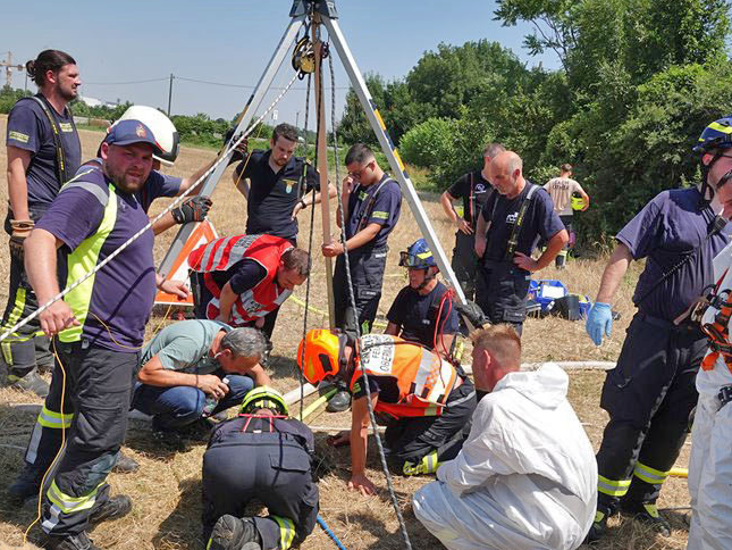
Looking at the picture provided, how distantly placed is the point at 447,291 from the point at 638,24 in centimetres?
1507

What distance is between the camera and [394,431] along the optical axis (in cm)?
455

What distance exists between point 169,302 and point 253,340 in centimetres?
335

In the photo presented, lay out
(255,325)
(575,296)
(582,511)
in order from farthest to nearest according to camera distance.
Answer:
1. (575,296)
2. (255,325)
3. (582,511)

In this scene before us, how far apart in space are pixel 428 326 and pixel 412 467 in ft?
3.70

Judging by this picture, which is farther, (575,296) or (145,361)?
(575,296)

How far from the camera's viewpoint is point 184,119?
139 ft

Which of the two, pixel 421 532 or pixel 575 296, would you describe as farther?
pixel 575 296

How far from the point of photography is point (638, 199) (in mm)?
13852

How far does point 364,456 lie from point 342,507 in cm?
34

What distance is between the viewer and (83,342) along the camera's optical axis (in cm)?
312

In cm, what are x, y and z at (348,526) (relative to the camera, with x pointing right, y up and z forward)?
(-10, -151, 370)

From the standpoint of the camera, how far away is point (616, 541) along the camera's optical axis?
3749 millimetres

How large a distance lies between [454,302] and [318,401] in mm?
1406

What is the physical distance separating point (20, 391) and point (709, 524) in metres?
4.91

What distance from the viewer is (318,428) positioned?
4952 millimetres

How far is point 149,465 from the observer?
4234 mm

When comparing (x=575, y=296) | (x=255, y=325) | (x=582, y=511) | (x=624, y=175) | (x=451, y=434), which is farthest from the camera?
(x=624, y=175)

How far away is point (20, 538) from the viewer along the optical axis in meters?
3.30

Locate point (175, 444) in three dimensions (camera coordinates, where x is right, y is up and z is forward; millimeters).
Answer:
(-1374, -1225, 4504)

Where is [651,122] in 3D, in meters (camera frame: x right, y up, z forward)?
(6.11, 3.25, 13.38)

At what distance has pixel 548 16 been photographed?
27.6m

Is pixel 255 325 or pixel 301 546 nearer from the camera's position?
pixel 301 546
